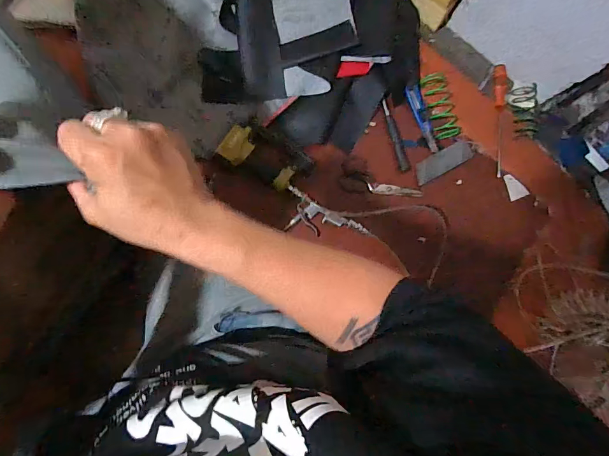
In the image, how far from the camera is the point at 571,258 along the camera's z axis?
866 mm

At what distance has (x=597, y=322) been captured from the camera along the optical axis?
76.0cm

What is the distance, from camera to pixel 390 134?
86.9 centimetres

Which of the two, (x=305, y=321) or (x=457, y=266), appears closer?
(x=305, y=321)

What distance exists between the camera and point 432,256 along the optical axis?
850 mm

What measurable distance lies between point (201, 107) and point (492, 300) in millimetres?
768

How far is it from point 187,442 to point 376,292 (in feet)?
0.632

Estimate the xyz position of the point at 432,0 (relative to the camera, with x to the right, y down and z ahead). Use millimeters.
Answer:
(279, -497, 828)

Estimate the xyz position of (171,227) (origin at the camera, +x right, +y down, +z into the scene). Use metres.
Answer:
(-0.100, 0.000, 0.284)

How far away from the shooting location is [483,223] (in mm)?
874

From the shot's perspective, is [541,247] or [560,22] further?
[541,247]

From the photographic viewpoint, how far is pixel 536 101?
2.942ft

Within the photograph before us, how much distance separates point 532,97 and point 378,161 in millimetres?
405

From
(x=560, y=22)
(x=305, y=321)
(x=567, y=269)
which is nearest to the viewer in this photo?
(x=305, y=321)

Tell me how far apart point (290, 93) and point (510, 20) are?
498 mm

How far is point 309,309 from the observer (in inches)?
12.80

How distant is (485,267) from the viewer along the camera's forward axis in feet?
2.793

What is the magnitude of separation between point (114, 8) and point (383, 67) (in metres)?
0.569

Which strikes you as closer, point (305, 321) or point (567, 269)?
point (305, 321)

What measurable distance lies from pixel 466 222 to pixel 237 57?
2.057 feet

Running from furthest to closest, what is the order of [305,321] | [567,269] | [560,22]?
[567,269] > [560,22] > [305,321]

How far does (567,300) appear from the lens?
83.0 centimetres

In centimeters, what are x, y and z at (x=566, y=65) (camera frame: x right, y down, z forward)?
(55.9, -34.6, 80.7)
